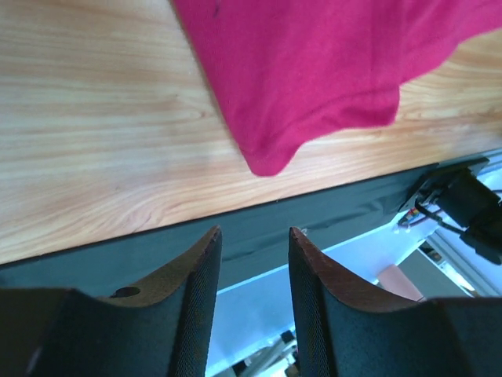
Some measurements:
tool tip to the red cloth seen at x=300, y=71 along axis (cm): 5.8
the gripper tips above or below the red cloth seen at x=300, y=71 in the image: below
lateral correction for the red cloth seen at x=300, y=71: right
